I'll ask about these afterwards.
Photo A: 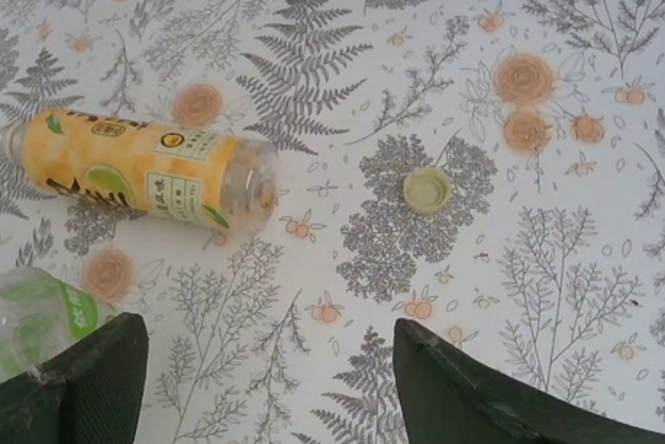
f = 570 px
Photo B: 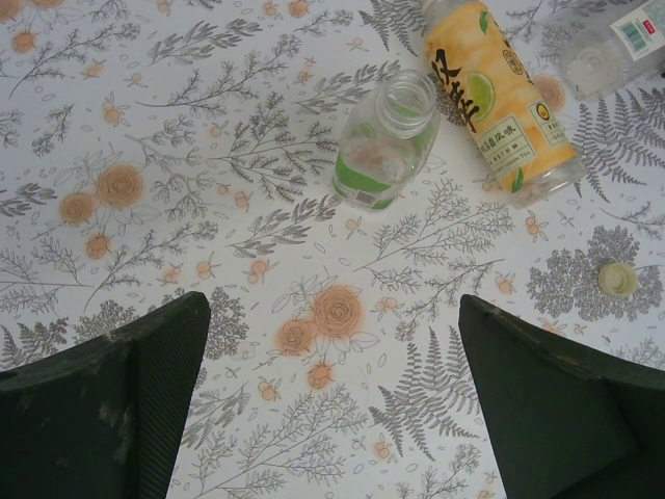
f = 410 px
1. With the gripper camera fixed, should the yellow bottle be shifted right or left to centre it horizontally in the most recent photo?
left
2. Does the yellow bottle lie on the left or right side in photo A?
left
